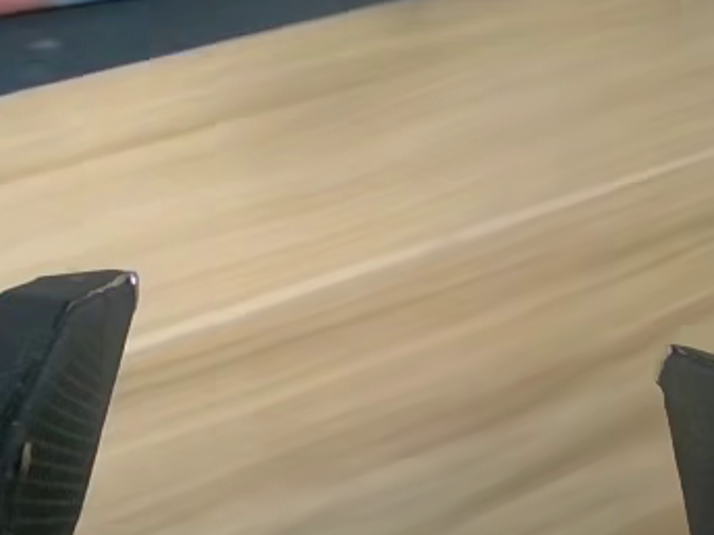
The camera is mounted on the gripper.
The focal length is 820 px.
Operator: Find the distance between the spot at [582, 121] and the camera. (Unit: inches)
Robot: 11.5 inches, roughly.
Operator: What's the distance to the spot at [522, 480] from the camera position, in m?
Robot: Looks like 0.228 meters.
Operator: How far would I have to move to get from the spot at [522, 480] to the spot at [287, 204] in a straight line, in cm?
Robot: 11.3 centimeters or so.
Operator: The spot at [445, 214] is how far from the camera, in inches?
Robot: It's 10.5 inches away.
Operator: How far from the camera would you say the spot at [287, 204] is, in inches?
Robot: Its depth is about 10.5 inches.
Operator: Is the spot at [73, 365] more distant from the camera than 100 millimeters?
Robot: Nope.
